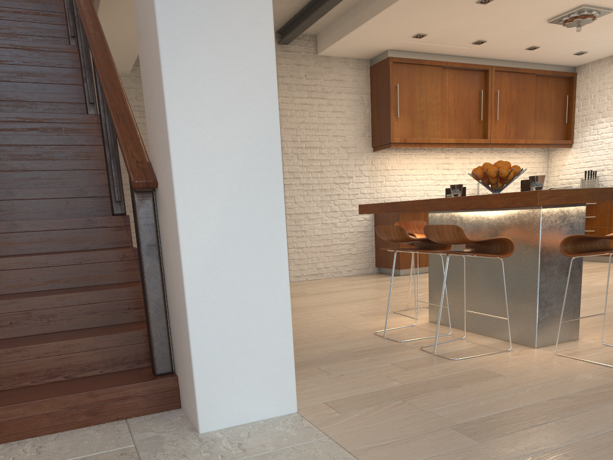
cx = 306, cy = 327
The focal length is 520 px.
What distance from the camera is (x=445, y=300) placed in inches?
151

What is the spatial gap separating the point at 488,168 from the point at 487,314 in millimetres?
938

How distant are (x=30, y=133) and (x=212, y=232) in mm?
2538

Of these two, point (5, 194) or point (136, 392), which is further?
point (5, 194)

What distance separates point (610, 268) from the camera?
6.62 meters

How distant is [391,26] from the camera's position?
5652 mm

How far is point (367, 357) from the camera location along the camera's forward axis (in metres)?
3.16

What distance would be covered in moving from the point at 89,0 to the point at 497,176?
2915mm

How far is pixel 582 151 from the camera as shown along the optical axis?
790 centimetres

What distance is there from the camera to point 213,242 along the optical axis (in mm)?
2054

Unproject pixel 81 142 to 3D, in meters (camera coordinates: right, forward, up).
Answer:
(-1.57, 3.66, 1.29)

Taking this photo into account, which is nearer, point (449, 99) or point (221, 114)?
point (221, 114)

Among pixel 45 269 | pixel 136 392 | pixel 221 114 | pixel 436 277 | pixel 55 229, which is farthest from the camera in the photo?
pixel 436 277

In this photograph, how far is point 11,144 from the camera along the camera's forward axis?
348 cm

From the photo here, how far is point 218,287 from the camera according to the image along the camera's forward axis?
209 centimetres

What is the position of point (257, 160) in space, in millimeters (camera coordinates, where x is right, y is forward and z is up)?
(-196, 2072, 661)

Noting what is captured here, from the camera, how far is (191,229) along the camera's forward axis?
2.01 meters

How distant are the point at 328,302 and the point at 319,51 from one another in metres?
3.43

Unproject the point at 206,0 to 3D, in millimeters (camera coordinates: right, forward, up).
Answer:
(-362, 1896, 1187)

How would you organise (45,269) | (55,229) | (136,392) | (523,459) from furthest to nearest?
(55,229), (45,269), (136,392), (523,459)

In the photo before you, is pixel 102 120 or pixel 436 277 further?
pixel 436 277

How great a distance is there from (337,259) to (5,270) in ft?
16.0

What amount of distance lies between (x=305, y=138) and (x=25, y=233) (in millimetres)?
4437
